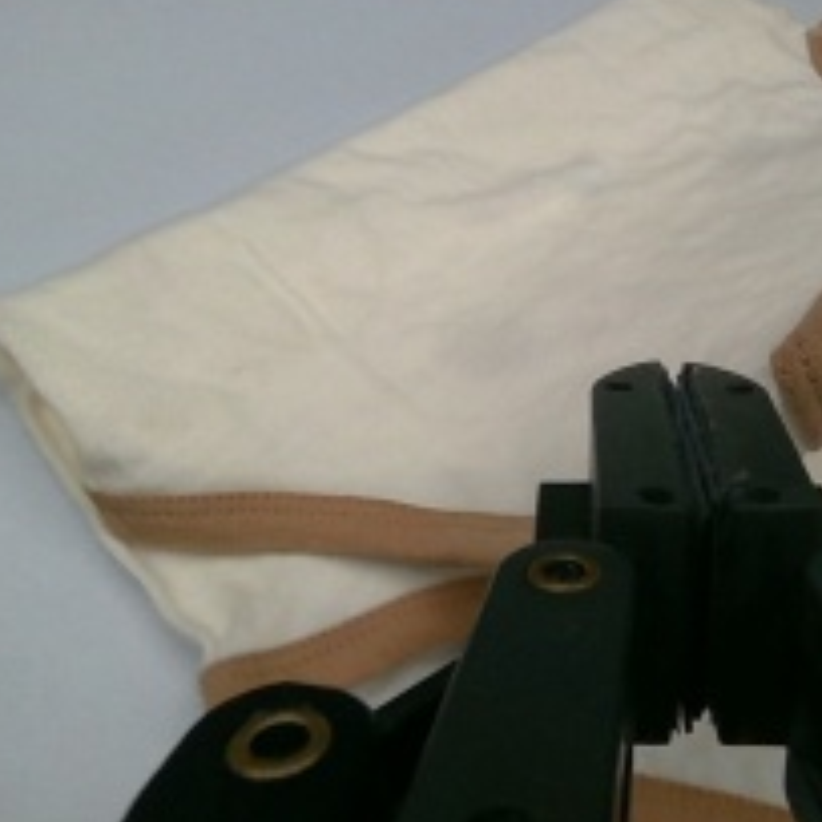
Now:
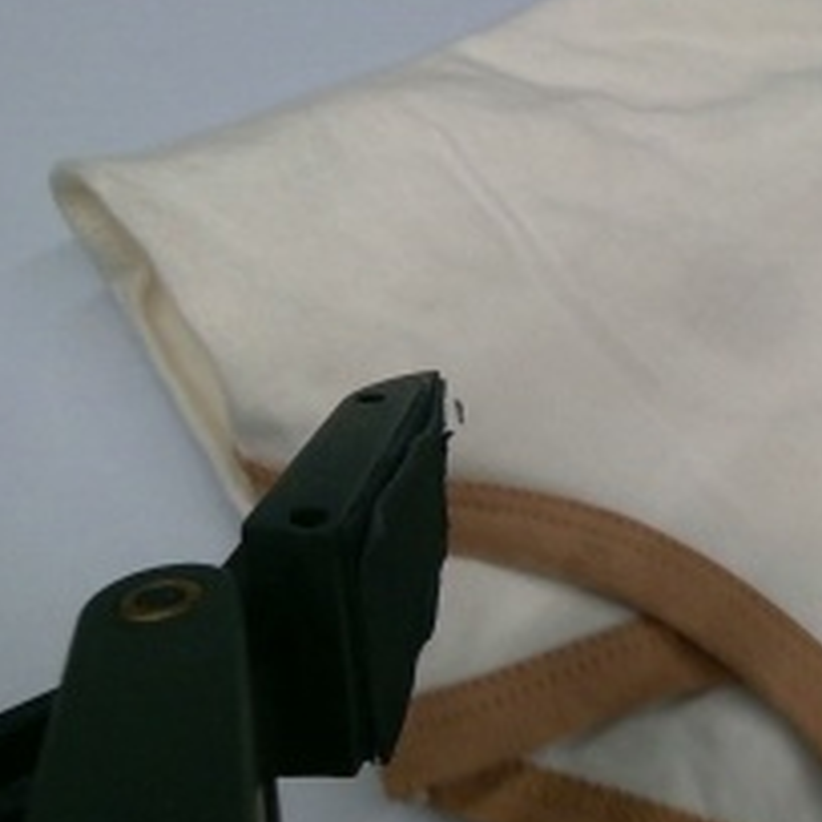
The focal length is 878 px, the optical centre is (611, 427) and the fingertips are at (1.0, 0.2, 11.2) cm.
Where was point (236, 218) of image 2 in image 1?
[78, 320]
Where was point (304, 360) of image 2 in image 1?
[133, 412]
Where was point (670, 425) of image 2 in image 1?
[427, 433]
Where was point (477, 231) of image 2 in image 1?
[275, 314]
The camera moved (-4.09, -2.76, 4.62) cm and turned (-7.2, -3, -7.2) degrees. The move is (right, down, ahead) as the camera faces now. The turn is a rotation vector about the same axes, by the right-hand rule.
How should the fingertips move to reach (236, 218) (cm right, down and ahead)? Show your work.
Same point in image 1: (78, 320)
Lens distortion: small
Corrected for the turn = (78, 320) rotated by (7.2, 3, 7.2) degrees = (149, 147)
Parallax in x = 149 - 236 = -87 px
Pixels from centre = 149 - 611 = -462 px
Depth = (focal length * move right - pixels from centre * move ahead) / parallax = (878 * (-4.09) - (-462) * 4.62) / (-87) = (-3591.02 - (-2134.44)) / (-87) = -1456.58 / (-87) = 16.7 cm
Right of the camera = (x - centre x) * depth / focal length = (236 - 611) * 16.7 / 878 = -7.1 cm
Down from the camera = (y - centre y) * depth / focal length = (218 - 427) * 16.7 / 878 = -4.0 cm
From the fingertips = (right, down, depth) - fingertips = (-7.1, -4.0, 16.7) - (1.0, 0.2, 11.2) = (-8.1, -4.2, 5.5) cm
Would the fingertips close on that exact spot? no
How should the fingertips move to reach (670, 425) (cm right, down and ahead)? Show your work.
Same point in image 1: (427, 433)
Lens distortion: small
Corrected for the turn = (427, 433) rotated by (7.2, 3, 7.2) degrees = (481, 303)
Parallax in x = 481 - 670 = -189 px
Pixels from centre = 481 - 611 = -130 px
Depth = (focal length * move right - pixels from centre * move ahead) / parallax = (878 * (-4.09) - (-130) * 4.62) / (-189) = (-3591.02 - (-600.6)) / (-189) = -2990.42 / (-189) = 15.8 cm
Right of the camera = (x - centre x) * depth / focal length = (670 - 611) * 15.8 / 878 = 1.1 cm
Down from the camera = (y - centre y) * depth / focal length = (425 - 427) * 15.8 / 878 = 0.0 cm
From the fingertips = (right, down, depth) - fingertips = (1.1, 0.0, 15.8) - (1.0, 0.2, 11.2) = (0.1, -0.2, 4.6) cm
Would the fingertips close on that exact spot? no
